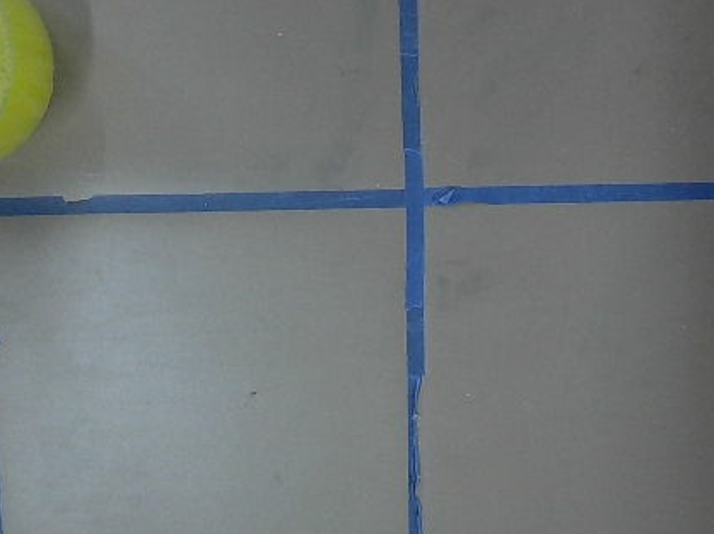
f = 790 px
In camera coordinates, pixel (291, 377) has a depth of 457mm.
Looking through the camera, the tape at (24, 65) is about 399mm away.
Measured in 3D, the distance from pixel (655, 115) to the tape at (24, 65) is 325mm.
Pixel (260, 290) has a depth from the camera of 450mm.
